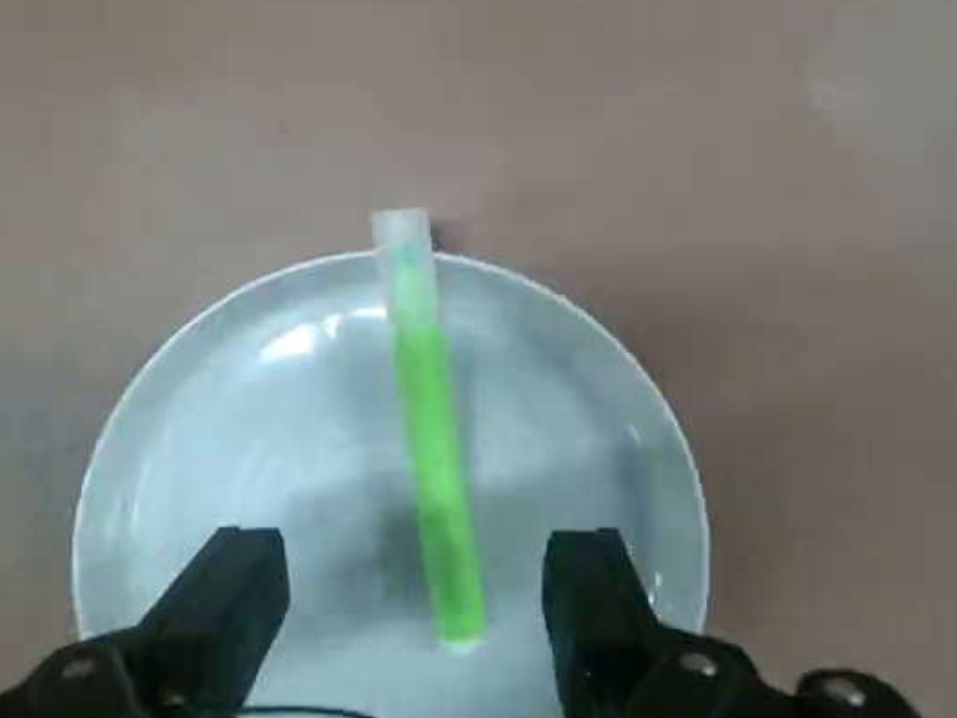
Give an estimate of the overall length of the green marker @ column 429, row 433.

Approx. 13.6 centimeters.

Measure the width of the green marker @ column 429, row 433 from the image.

Approx. 1.7 centimeters.

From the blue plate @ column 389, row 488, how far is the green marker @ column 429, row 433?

Approx. 2.4 centimeters.

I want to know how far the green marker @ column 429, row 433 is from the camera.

Approx. 20.9 centimeters.

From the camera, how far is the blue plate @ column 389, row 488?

Approx. 21.8 centimeters.

